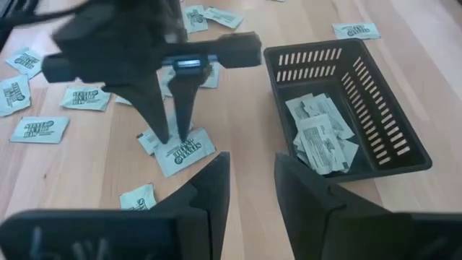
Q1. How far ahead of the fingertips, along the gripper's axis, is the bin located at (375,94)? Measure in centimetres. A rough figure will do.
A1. About 15 cm.

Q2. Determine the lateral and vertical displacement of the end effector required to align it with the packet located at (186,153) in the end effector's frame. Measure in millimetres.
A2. The gripper should go 60 mm left and 59 mm down.

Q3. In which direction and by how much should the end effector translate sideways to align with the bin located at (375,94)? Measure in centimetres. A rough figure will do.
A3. 14 cm right or so.

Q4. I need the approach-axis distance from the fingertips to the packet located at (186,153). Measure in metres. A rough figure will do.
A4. About 0.14 m along the axis.

